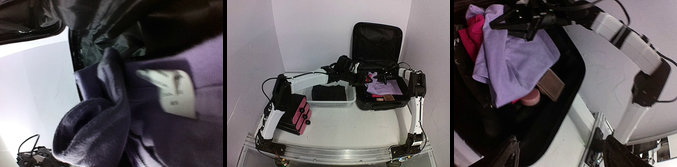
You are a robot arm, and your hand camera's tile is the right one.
How far away does the cloth near 513,66 sit from the point where this was shot (metres)? 0.229 metres.
Depth comparison between the spot at pixel 554,107 and the spot at pixel 514,53: which is farther? The spot at pixel 554,107.
What distance separates the spot at pixel 608,45 from the spot at pixel 554,107 (metres)? 0.316 metres.
In this picture, how far from the camera is the spot at pixel 603,78 (metres)? 0.499 metres.
Can you tell me whether the spot at pixel 544,106 or the spot at pixel 608,45 is closer to the camera? The spot at pixel 544,106.
What distance separates the spot at pixel 587,162 from the cloth near 513,66 (metres)? 0.438 metres.
What is the distance between the camera and the spot at pixel 587,162 (metres)? 0.392 metres.
